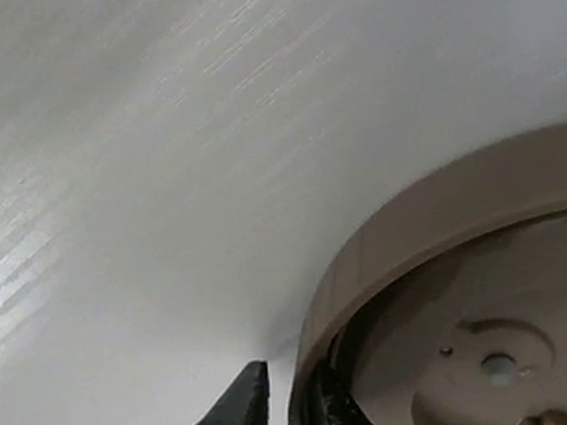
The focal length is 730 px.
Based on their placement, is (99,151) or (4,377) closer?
(99,151)

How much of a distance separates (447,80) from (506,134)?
1.4 centimetres

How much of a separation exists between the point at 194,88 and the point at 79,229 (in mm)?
38

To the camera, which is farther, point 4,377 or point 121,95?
point 4,377

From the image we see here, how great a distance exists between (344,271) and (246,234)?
19 millimetres

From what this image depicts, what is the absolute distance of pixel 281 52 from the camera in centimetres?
11.1

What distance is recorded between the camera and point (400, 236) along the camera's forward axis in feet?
0.38

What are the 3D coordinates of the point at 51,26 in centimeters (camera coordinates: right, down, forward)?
(-3.5, -2.8, 11.2)

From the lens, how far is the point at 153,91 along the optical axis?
117 millimetres

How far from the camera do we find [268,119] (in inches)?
4.62

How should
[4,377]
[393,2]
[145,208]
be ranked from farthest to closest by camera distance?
[4,377], [145,208], [393,2]

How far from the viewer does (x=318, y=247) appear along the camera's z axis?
0.13 meters

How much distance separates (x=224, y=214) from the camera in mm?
129

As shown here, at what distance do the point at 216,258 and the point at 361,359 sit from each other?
0.03 metres

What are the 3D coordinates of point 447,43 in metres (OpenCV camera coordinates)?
(0.024, -0.024, 0.107)

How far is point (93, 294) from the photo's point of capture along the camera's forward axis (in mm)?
144

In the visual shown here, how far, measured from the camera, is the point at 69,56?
11.4cm

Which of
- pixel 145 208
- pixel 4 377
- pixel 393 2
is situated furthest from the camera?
pixel 4 377

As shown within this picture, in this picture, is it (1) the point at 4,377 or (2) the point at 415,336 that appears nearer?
(2) the point at 415,336

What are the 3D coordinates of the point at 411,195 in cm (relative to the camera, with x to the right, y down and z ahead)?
(2.1, -0.3, 12.0)

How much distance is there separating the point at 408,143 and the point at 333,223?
0.066ft

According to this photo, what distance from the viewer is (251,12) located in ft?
0.35

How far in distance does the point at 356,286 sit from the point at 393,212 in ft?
0.05
